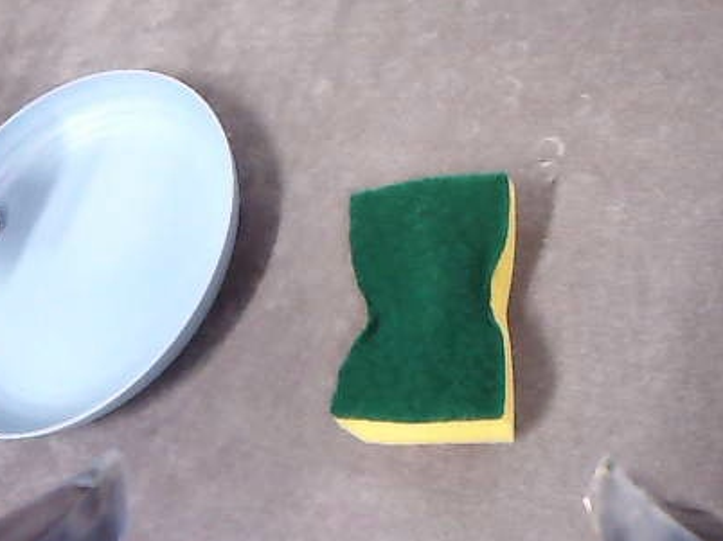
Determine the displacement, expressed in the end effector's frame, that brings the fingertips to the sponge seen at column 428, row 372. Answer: Right by 0.9 inches / down by 1.9 inches / forward by 5.9 inches
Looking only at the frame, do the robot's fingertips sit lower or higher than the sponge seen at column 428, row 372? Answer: Lower
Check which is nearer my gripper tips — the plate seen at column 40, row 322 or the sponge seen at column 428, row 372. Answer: The sponge
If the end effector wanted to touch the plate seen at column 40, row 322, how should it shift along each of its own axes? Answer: Left by 6.6 inches / down by 3.1 inches / forward by 10.9 inches
